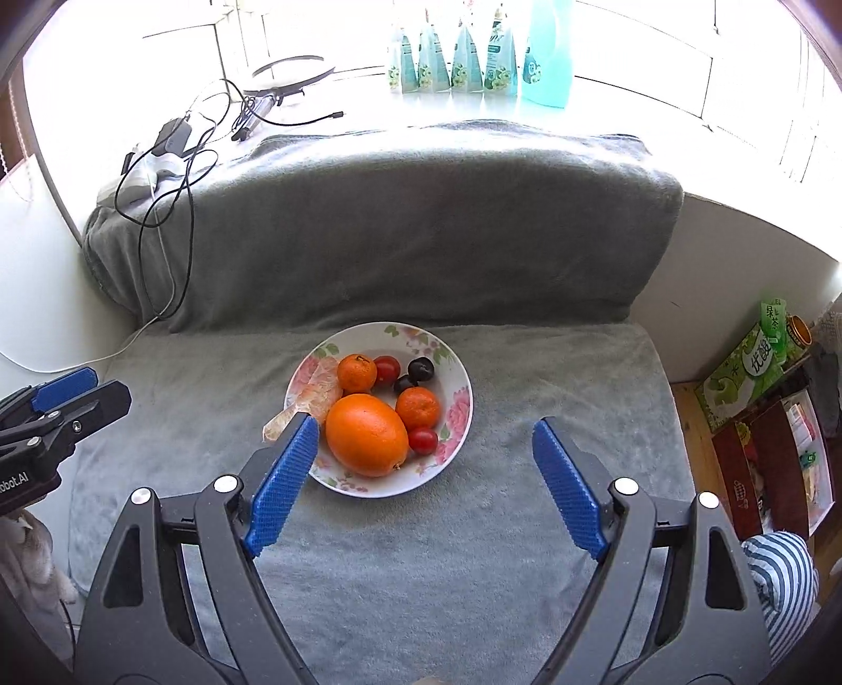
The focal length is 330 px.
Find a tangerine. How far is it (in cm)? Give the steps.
Location: (419, 410)
Endpoints: (406, 389), (430, 427)
Span in pixels = sqrt((430 - 406)^2 + (427 - 389)^2) = 45 px
Physical span ≈ 3.9 cm
Distance from the camera = focal length * physical span / span in pixels = 330 * 3.9 / 45 = 28.6 cm
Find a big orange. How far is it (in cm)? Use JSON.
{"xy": [367, 436], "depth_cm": 23.5}
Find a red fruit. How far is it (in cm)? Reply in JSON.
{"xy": [422, 438], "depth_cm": 25.8}
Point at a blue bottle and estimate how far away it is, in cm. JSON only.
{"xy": [557, 84], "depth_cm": 39.1}
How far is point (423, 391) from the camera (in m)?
0.286
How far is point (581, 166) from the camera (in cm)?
24.1
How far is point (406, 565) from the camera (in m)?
0.219
